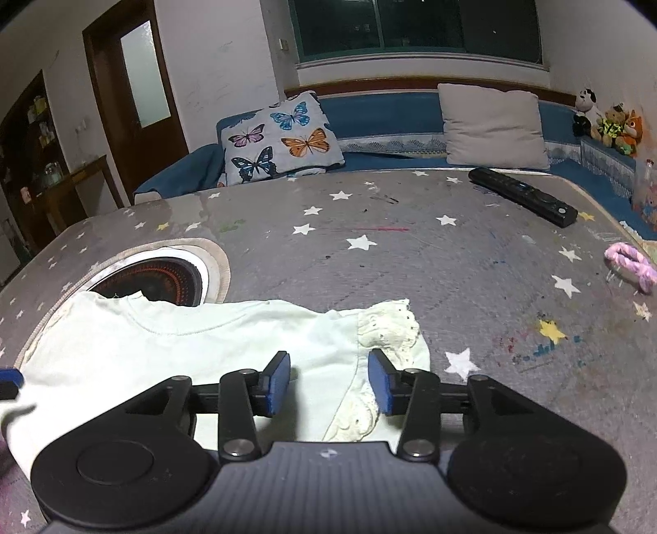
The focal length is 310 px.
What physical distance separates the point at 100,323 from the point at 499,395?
1.122 feet

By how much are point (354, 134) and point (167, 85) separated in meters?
1.457

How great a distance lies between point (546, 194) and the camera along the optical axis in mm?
291

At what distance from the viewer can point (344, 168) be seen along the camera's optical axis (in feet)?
4.871

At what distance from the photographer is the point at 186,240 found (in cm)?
36.5

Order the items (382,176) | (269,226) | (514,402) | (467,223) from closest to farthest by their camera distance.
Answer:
(514,402), (467,223), (269,226), (382,176)

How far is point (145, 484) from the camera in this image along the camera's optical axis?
0.038m

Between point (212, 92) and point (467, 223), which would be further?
point (212, 92)

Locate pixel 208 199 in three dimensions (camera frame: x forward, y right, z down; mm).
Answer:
(476, -206, -145)

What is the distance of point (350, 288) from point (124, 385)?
0.197 m

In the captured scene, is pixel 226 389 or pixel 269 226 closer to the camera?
pixel 226 389

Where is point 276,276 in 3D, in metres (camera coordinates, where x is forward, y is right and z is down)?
(0.268, -0.046, -0.007)

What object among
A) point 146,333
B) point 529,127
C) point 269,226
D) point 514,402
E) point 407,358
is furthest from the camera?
point 529,127

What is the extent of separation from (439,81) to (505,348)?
7.051 feet

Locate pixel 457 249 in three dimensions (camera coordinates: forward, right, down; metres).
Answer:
(0.260, 0.117, -0.033)

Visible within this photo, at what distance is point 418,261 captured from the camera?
25.4 cm

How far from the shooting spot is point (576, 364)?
0.470 ft

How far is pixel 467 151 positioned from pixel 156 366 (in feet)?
5.318

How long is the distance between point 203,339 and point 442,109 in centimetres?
166.5

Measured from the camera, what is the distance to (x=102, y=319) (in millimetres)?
259

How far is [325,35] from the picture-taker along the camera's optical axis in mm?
1859

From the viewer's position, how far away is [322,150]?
4.760 feet

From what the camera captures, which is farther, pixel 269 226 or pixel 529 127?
pixel 529 127
